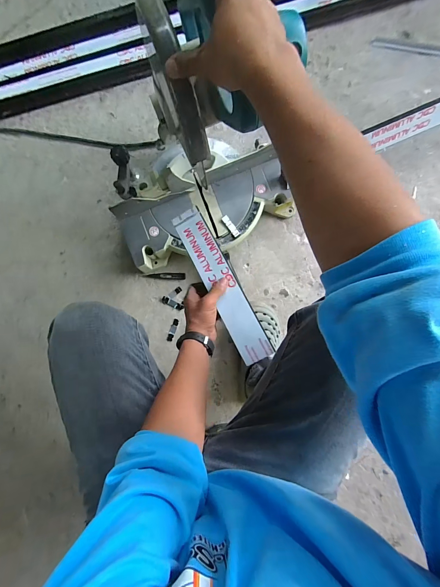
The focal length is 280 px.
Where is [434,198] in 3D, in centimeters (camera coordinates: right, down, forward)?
(59.2, -25.6, 81.6)

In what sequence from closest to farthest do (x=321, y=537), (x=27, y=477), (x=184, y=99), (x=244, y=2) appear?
(x=321, y=537)
(x=244, y=2)
(x=184, y=99)
(x=27, y=477)

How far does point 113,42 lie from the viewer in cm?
84.9

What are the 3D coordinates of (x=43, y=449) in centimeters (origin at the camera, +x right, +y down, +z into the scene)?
(-51.6, 46.1, 77.7)

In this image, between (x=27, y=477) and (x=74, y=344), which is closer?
(x=74, y=344)

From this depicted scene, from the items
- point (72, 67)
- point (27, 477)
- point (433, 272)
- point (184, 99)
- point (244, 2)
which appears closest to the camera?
point (433, 272)

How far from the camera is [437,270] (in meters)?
0.174

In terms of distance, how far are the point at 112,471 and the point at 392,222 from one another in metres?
0.358

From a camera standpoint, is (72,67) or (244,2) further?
(72,67)

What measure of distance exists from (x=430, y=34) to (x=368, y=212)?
105.7cm

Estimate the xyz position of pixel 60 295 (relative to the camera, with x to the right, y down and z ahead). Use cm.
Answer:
(-46.6, 1.2, 81.3)

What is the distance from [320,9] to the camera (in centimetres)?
84.3

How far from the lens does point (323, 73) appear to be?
861 mm

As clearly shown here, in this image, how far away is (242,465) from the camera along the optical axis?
0.380 metres

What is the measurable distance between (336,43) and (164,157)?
1.947 feet

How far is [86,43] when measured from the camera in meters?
0.850

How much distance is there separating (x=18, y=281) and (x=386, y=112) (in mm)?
1162

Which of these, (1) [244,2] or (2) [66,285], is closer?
(1) [244,2]

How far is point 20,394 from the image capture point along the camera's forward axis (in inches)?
31.67

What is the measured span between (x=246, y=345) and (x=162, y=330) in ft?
1.149

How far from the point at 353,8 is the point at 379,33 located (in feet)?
0.328

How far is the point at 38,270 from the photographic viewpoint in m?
0.825

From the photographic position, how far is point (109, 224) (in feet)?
2.763
